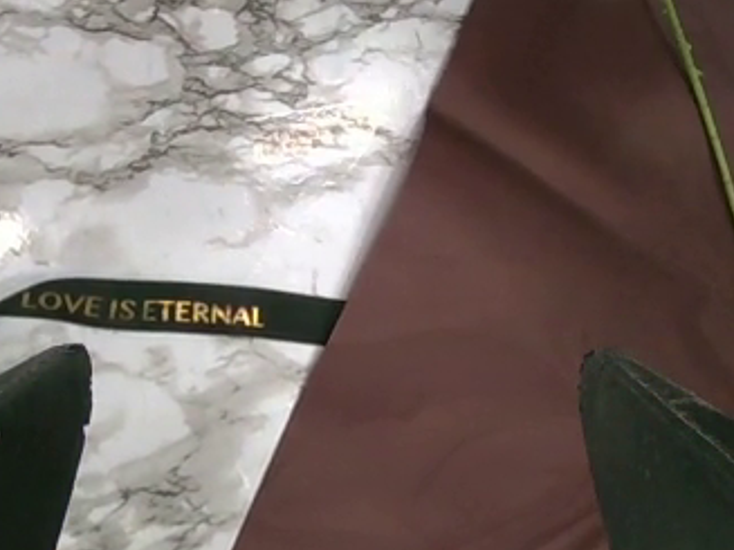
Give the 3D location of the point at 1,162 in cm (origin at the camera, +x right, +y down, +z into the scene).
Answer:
(-16.5, -5.1, 39.5)

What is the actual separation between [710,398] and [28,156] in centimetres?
43.5

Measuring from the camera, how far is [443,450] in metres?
0.486

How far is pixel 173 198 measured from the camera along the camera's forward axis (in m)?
0.428

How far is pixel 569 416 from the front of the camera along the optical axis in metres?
0.522

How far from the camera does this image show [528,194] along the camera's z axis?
51.5 centimetres

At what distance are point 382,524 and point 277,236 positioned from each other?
16.2cm

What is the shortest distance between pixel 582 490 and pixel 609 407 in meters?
0.414

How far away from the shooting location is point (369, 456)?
1.527 ft

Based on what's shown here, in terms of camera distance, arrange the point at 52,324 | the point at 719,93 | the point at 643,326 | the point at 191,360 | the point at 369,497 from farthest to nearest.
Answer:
the point at 719,93 → the point at 643,326 → the point at 369,497 → the point at 191,360 → the point at 52,324

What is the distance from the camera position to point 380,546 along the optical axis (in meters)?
0.467

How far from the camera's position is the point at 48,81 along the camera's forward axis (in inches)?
15.95

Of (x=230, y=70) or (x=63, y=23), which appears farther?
(x=230, y=70)

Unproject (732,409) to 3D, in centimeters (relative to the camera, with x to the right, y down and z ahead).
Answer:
(24.0, 8.8, 57.7)

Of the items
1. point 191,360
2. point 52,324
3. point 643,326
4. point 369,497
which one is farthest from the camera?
point 643,326

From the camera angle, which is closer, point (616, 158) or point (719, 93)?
point (616, 158)

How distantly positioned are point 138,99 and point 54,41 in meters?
0.046

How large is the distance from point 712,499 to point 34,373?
9.4cm

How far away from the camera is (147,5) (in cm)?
42.6

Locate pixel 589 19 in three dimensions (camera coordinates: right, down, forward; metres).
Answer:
(0.138, -0.159, 0.542)

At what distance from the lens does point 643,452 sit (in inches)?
4.67

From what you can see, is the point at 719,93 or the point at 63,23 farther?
the point at 719,93

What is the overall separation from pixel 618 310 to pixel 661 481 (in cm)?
44.5
